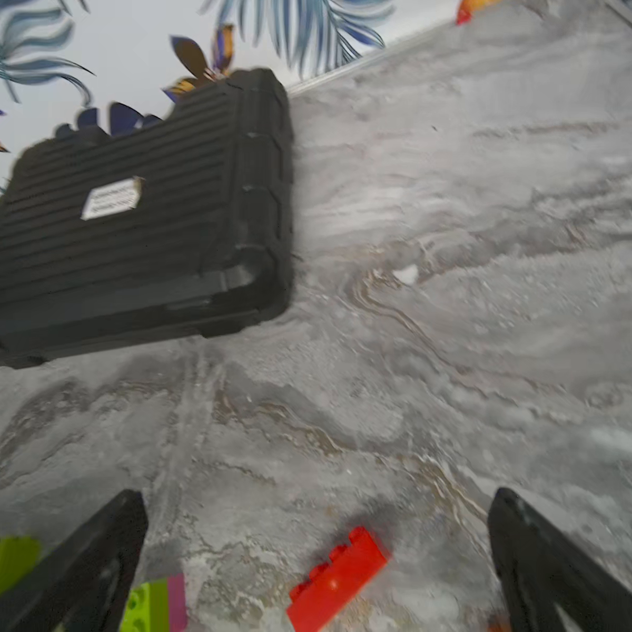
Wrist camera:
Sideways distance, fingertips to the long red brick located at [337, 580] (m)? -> Right 0.01 m
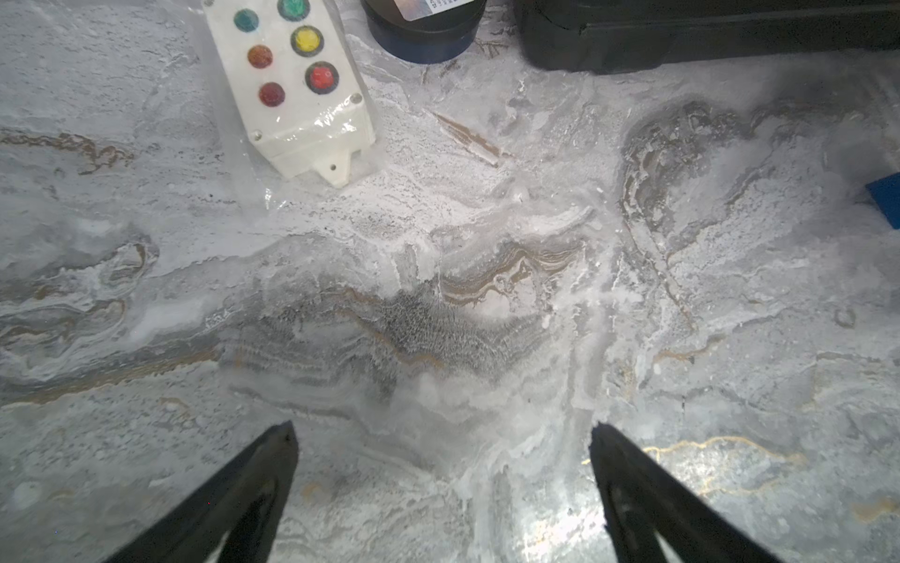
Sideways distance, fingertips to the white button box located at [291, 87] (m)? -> Left 0.07 m
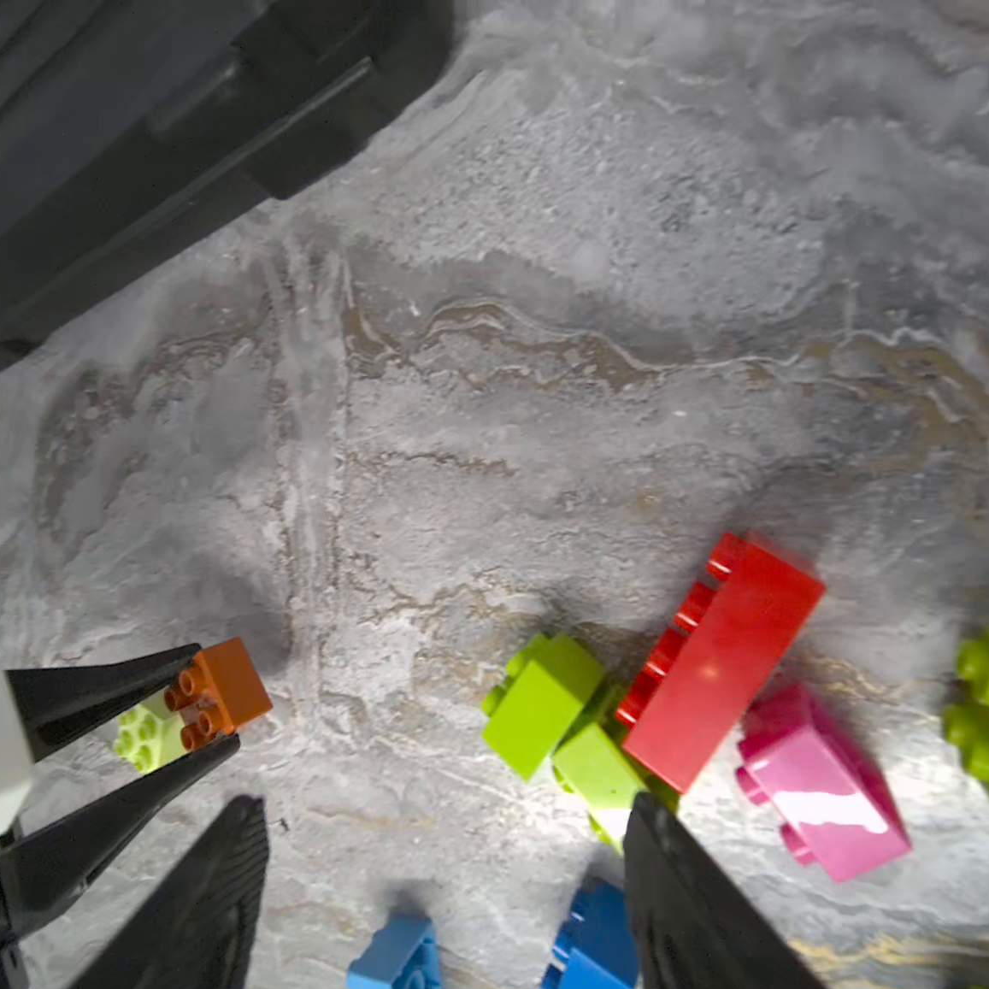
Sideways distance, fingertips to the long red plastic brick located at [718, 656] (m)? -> Right 0.07 m
